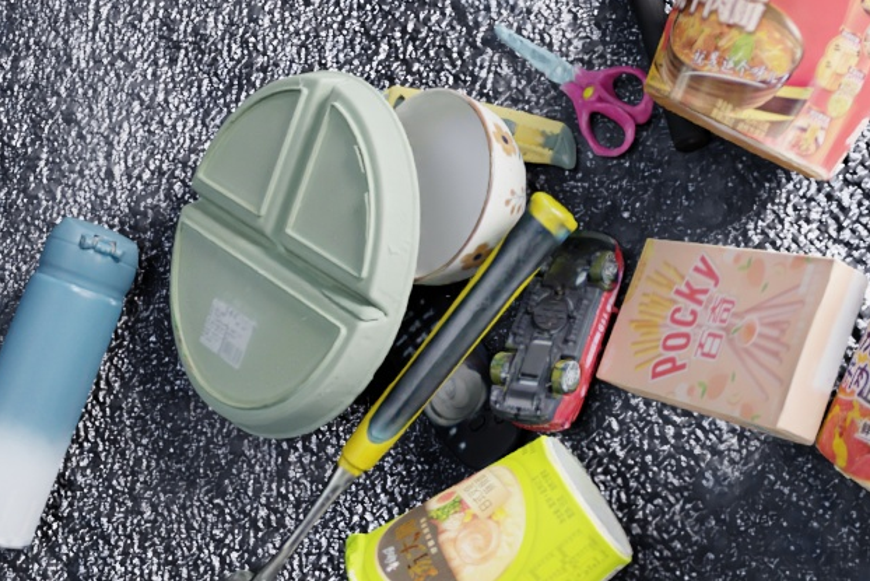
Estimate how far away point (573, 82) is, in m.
0.764
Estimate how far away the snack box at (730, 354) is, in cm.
65.1
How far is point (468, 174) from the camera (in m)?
0.719
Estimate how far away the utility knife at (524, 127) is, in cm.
79.7
